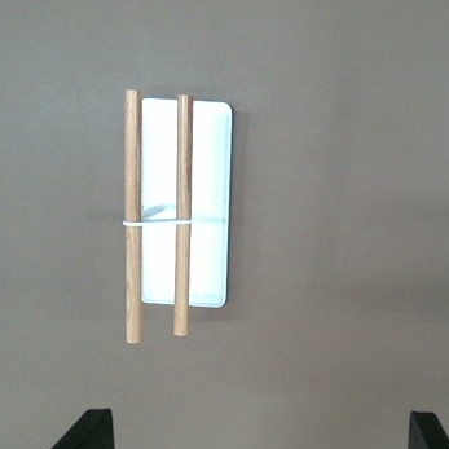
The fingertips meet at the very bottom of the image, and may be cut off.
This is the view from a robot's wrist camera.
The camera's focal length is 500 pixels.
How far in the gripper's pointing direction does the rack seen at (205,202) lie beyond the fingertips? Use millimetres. Roughly 425 millimetres
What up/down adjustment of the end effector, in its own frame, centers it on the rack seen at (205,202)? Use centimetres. Up: 8.3 centimetres
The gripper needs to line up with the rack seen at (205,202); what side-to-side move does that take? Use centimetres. Left: 9.2 centimetres
